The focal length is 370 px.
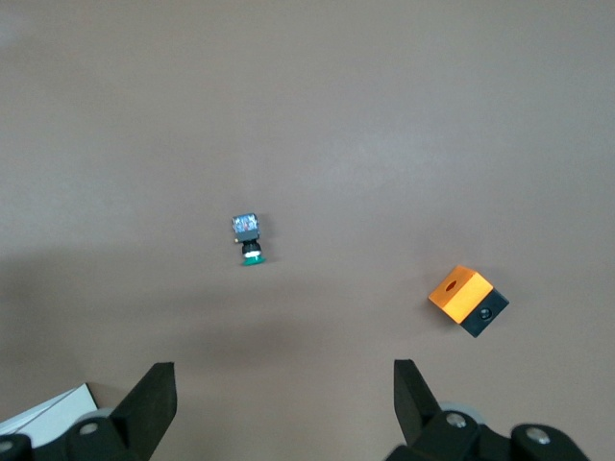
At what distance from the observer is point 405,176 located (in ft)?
1.94

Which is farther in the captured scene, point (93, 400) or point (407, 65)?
point (93, 400)

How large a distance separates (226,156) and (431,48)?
1.195 ft

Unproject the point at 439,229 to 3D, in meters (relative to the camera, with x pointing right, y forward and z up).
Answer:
(0.208, 0.593, 0.005)

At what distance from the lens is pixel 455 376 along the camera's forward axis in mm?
610

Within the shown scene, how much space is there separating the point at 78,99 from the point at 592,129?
0.82 meters

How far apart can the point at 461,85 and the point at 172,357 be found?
64.3cm

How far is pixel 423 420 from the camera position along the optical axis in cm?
11.4

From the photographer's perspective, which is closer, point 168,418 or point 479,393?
point 168,418

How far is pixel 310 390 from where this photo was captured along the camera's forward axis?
2.032 ft

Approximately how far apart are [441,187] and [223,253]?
366 mm

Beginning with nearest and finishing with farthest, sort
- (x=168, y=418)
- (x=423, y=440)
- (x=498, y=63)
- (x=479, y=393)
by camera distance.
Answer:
1. (x=423, y=440)
2. (x=168, y=418)
3. (x=498, y=63)
4. (x=479, y=393)

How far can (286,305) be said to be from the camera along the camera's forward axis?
0.61m

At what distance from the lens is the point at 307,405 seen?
0.62m

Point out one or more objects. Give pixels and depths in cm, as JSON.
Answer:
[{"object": "green-capped button", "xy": [251, 238], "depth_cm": 57.7}, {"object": "orange block", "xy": [469, 302], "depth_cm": 52.3}]

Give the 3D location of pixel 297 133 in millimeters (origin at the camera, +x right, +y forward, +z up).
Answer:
(-20, 591, 158)

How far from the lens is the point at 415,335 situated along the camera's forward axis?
1.991 ft

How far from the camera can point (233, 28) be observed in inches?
22.97
